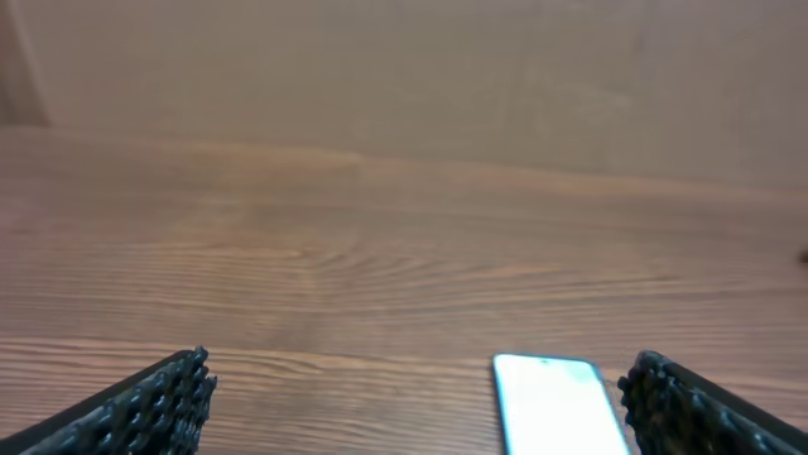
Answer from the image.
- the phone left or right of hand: Right
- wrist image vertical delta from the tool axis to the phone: Down 153 millimetres
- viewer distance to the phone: 260 millimetres
